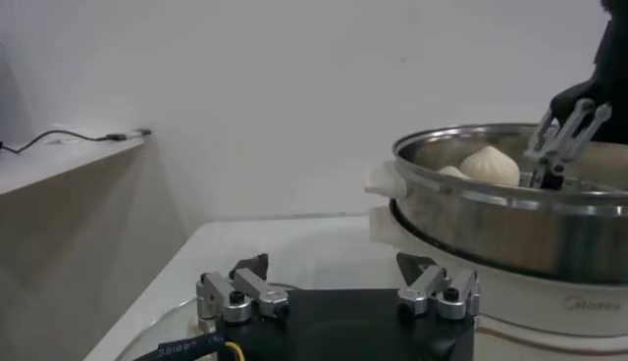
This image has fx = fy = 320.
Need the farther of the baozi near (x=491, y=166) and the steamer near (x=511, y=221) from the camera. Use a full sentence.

Comparing the baozi near (x=491, y=166) with the steamer near (x=511, y=221), the object at greater depth is the baozi.

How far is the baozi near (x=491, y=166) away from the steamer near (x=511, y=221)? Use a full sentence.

The vector from the baozi near (x=491, y=166) to the steamer near (x=511, y=221) has a length of 19.4 cm.

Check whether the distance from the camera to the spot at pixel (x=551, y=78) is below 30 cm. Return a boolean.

False

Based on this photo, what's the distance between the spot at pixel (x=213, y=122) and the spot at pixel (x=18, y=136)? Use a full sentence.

A straight line from the spot at pixel (x=213, y=122) to the spot at pixel (x=18, y=136) would be 47.0 cm long.

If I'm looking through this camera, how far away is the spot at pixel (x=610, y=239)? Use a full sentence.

Seen from the camera, the spot at pixel (x=610, y=239) lies at a depth of 22.2 cm.

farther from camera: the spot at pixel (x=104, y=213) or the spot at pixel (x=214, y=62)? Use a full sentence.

Between the spot at pixel (x=104, y=213) and the spot at pixel (x=214, y=62), the one lying at greater depth is the spot at pixel (x=104, y=213).

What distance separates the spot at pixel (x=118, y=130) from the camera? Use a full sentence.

Looking through the camera, the spot at pixel (x=118, y=130) is about 71.4 cm away.

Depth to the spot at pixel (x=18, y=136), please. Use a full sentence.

The picture puts the spot at pixel (x=18, y=136) at a depth of 73.6 cm.

